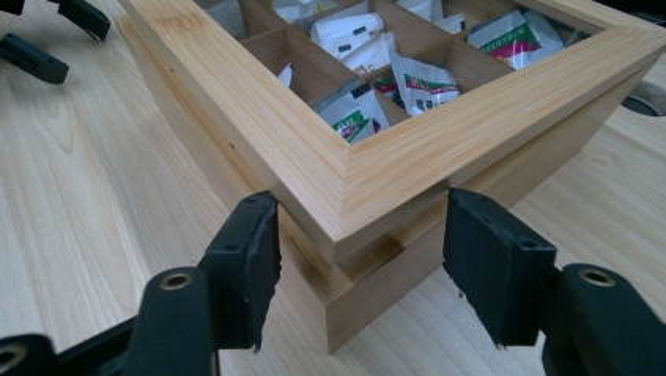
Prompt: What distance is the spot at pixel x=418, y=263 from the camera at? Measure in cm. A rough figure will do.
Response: 14

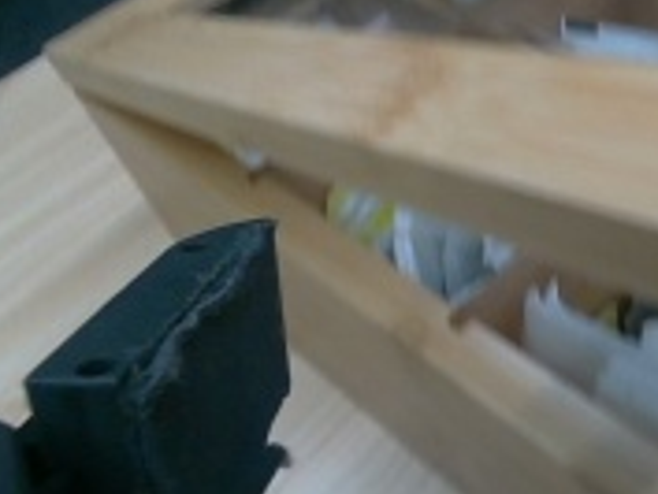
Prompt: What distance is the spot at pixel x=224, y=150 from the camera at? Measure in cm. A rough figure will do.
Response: 21

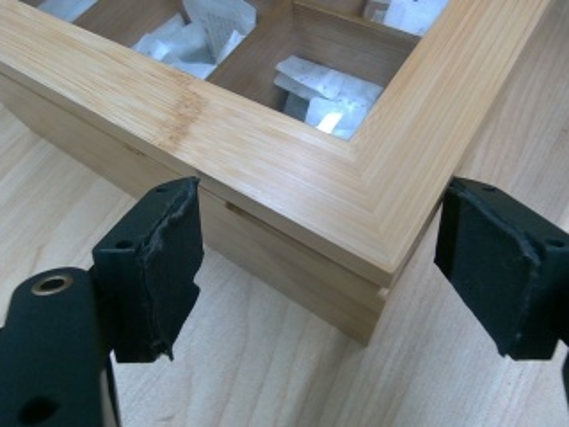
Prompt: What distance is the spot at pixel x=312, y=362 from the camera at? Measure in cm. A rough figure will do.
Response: 15

